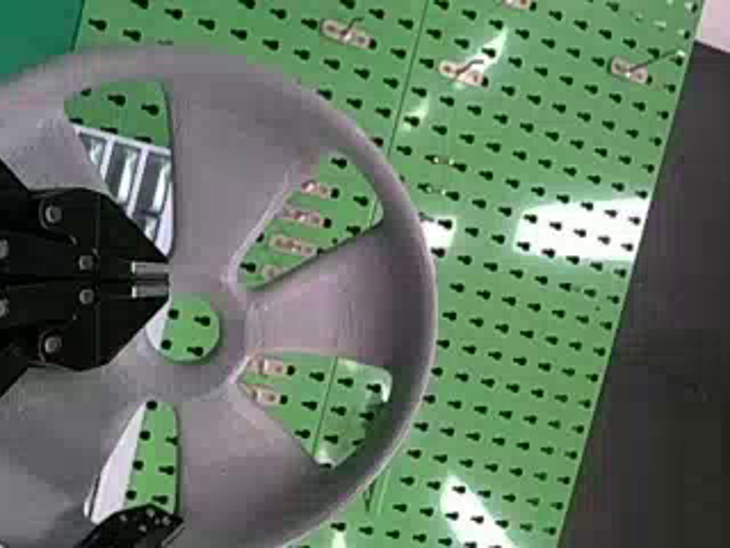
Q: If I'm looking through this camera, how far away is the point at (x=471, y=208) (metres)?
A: Somewhere near 0.843 m.
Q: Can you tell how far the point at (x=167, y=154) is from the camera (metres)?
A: Estimated at 0.614 m.
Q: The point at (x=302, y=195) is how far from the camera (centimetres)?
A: Looks like 79.4 cm.
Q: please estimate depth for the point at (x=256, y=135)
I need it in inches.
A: Roughly 9.7 in.
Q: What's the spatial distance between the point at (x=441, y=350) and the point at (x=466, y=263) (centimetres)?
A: I'd say 15.7 cm.
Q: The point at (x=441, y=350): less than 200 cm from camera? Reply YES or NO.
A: YES.
